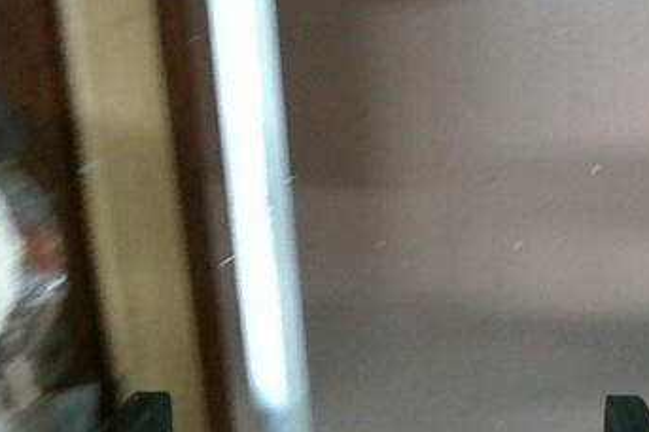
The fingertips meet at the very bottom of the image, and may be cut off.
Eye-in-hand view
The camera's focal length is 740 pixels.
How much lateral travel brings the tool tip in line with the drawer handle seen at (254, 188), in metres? Left 0.026 m
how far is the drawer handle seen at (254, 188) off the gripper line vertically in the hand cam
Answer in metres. Up 0.054 m
